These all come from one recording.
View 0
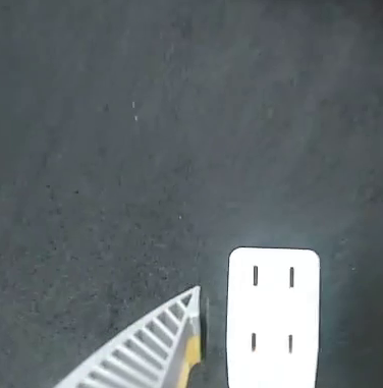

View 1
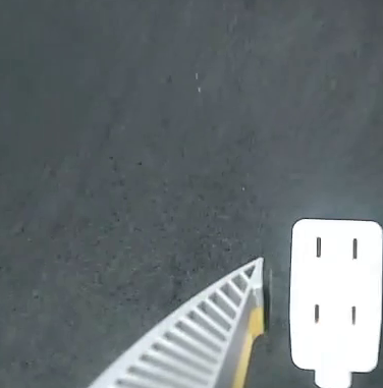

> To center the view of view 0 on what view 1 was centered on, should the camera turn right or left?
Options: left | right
left
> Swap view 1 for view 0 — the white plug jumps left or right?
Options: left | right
left
